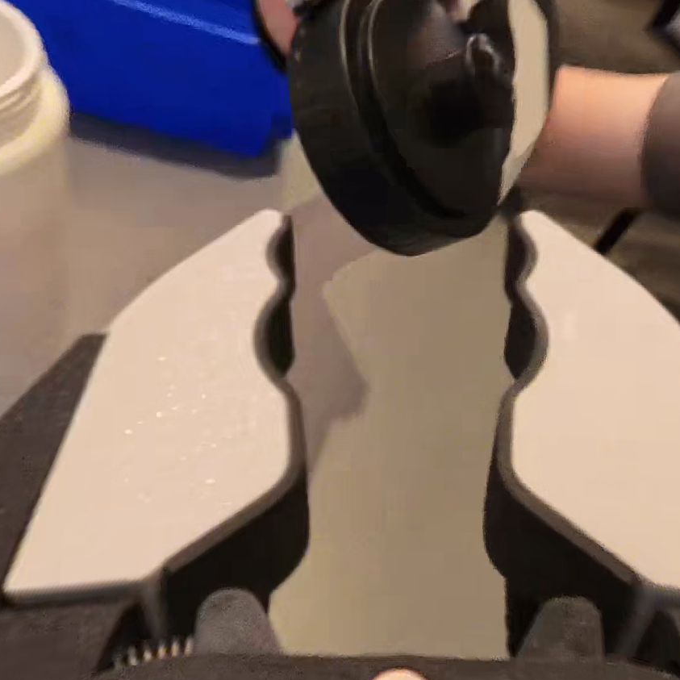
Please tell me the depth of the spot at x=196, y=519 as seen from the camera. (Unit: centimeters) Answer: 7.2
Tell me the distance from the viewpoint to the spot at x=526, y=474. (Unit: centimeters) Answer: 7.4
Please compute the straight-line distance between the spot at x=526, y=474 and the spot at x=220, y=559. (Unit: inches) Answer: 1.3
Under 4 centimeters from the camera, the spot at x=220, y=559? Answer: No
